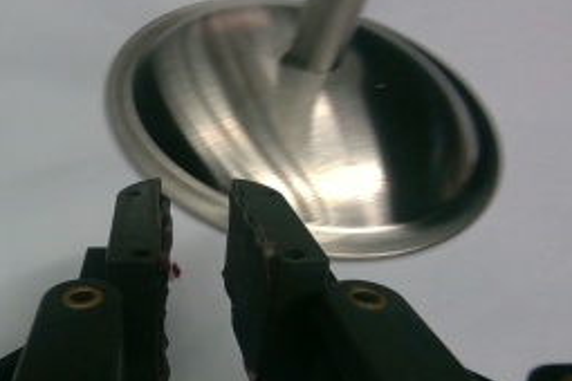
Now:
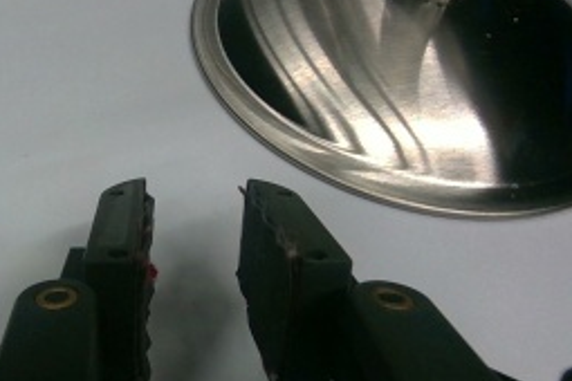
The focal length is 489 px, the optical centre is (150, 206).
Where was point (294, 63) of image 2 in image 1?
[204, 126]
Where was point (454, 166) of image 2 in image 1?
[344, 215]
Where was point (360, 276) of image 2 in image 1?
hidden
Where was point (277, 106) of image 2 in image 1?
[187, 167]
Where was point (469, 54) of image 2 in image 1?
[352, 114]
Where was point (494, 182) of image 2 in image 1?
[376, 226]
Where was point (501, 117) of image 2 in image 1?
[381, 169]
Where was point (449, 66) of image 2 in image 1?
[337, 125]
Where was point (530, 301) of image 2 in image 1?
hidden
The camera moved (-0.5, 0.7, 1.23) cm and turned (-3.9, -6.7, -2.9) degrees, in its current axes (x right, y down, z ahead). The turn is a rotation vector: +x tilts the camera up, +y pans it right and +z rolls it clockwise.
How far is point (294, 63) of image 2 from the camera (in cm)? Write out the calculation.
In image 1: (204, 126)
Lens distortion: small
With the camera's turn undone = (204, 126) rotated by (3.9, 6.7, 2.9) degrees = (269, 94)
Parallax in y = 94 - 63 = 31 px
Pixels from centre = 94 - 206 = -112 px
Depth = (focal length * move down - pixels from centre * move ahead) / parallax = (489 * 0.7 - (-112) * 1.23) / 31 = (342.3 - (-137.76)) / 31 = 480.06 / 31 = 15.5 cm
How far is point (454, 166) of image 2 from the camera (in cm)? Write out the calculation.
In image 1: (344, 215)
Lens distortion: small
With the camera's turn undone = (344, 215) rotated by (3.9, 6.7, 2.9) degrees = (414, 193)
Parallax in x = 414 - 454 = -40 px
Pixels from centre = 414 - 150 = 264 px
Depth = (focal length * move right - pixels from centre * move ahead) / parallax = (489 * (-0.5) - 264 * 1.23) / (-40) = (-244.5 - 324.72) / (-40) = -569.22 / (-40) = 14.2 cm
